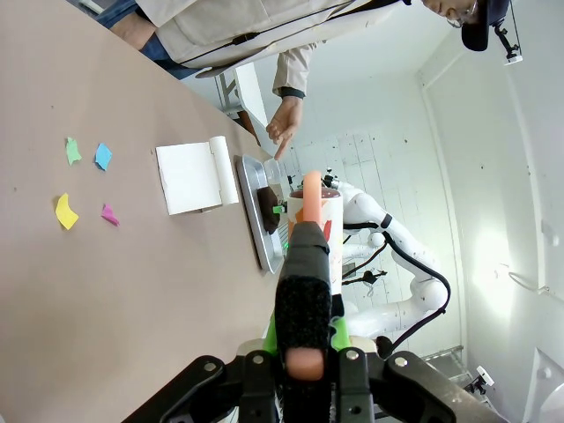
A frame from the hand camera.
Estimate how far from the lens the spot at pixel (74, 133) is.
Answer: ~0.27 m
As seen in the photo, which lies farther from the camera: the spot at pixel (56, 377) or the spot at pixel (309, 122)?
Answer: The spot at pixel (309, 122)
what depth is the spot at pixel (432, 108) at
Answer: ~3.51 m
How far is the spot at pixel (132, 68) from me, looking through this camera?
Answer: ~0.40 m
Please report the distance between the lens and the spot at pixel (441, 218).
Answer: ~3.64 m
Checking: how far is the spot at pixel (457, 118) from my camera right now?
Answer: ~2.91 m
